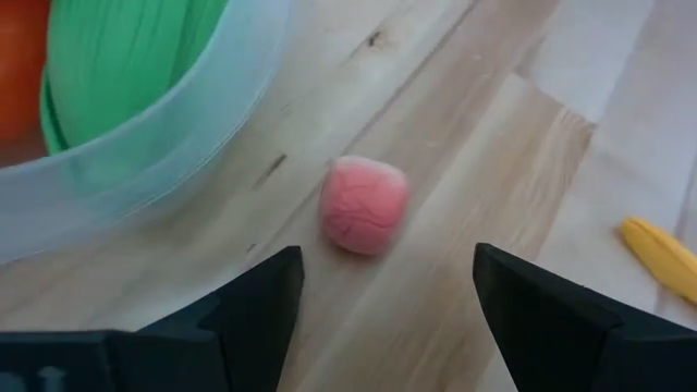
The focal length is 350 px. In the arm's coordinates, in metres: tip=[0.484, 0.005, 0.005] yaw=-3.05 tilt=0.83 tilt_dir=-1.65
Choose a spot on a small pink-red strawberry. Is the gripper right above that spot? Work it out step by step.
Small pink-red strawberry: pixel (365, 205)
Going straight down, the gripper lands at: (379, 267)
Gap right in the picture ≈ -0.009 m
Gap up in the picture ≈ 0.012 m
Picture right, in the arm's axes = (cos(yaw), sin(yaw)) = (cos(-3.05), sin(-3.05)) = (-0.996, -0.091)
Picture up, in the arm's axes = (-sin(yaw), cos(yaw)) = (0.091, -0.996)
Move = gap right × picture right + gap up × picture up = -0.009 × (-0.996, -0.091) + 0.012 × (0.091, -0.996) = (0.010, -0.011) m
New position = tip + move = (0.484, 0.005) + (0.010, -0.011) = (0.494, -0.006) m
Length of the move = √(0.010² + (-0.011)²) = 0.015 m
Lined up (within 0.02 m)? 0.015 < 0.02, so yes
